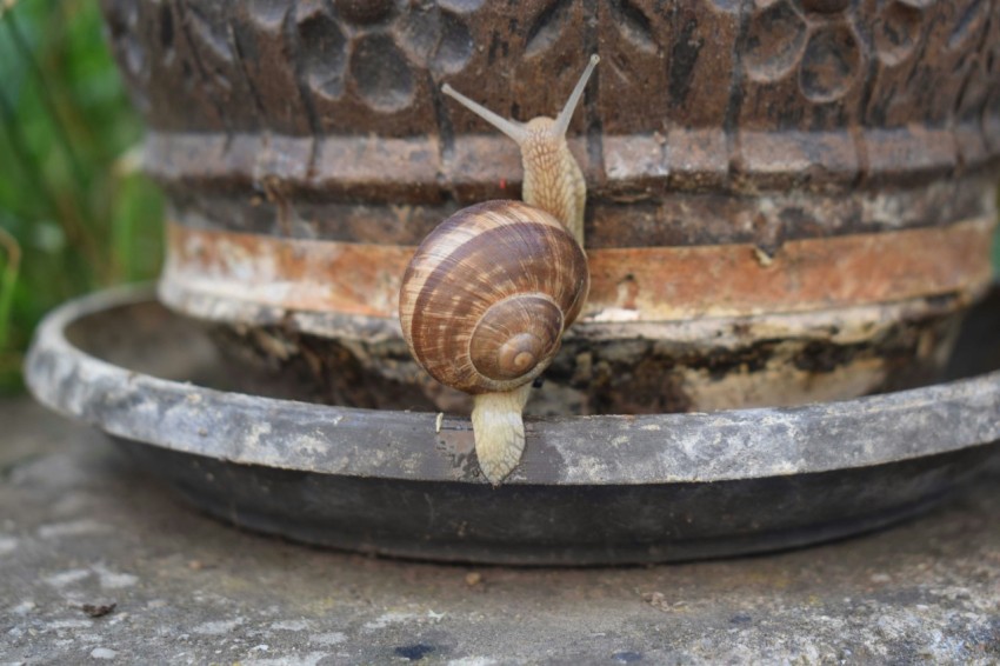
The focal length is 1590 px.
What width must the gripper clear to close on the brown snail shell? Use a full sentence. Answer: A grasp on the brown snail shell requires a jaw opening of about 0.038m.
